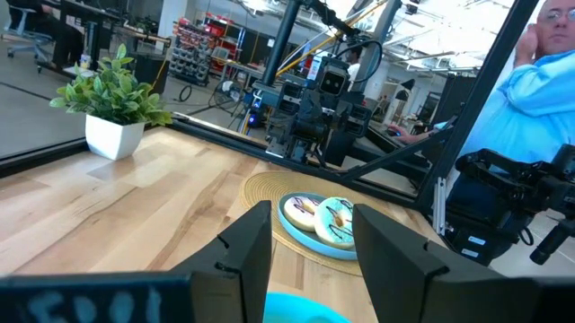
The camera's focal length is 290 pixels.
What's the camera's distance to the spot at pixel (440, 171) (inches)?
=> 26.4 in from the camera.
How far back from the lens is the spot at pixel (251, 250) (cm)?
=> The spot at pixel (251, 250) sits about 6.8 cm away.
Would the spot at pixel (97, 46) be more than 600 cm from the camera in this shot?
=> No
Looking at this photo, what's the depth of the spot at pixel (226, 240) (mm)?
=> Roughly 73 mm from the viewpoint.
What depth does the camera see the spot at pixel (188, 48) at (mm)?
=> Roughly 3706 mm.
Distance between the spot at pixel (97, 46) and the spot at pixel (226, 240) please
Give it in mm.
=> Just about 3917 mm.
